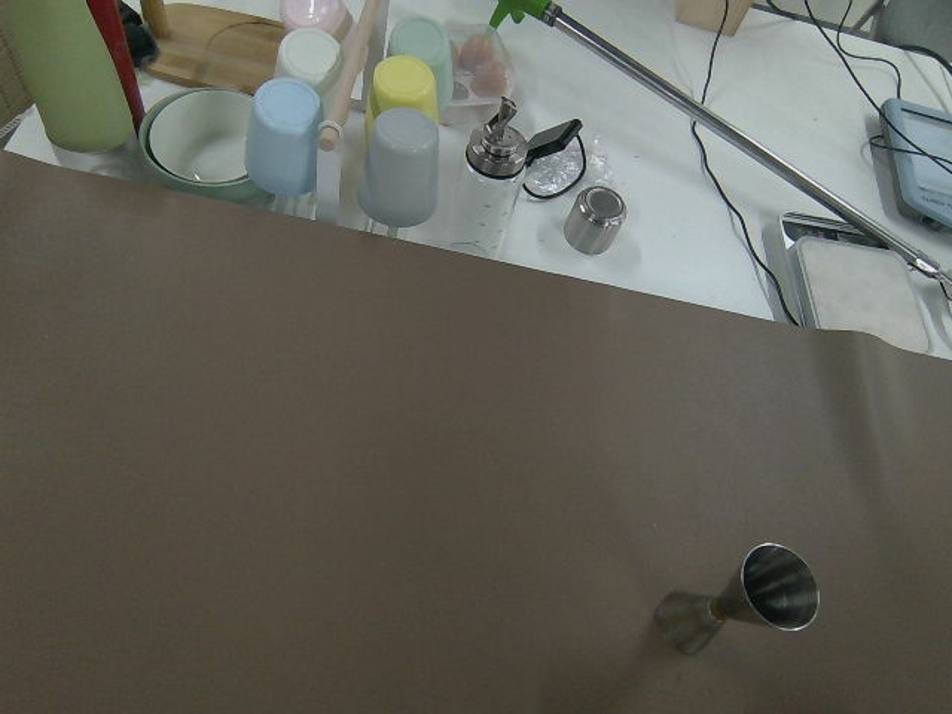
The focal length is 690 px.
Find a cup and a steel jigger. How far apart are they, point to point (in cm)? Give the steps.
Cup: at (397, 185), depth: about 59.4 cm
Steel jigger: at (771, 591), depth: about 41.6 cm
Offset across the image: about 37.9 cm
Depth offset = 59.4 - 41.6 = 17.8 cm
Straight-line distance = sqrt(offset across the image^2 + depth offset^2) = sqrt(37.9^2 + 17.8^2) = 41.9 cm
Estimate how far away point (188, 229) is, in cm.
56.1
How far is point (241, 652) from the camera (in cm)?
42.1
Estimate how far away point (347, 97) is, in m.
0.571
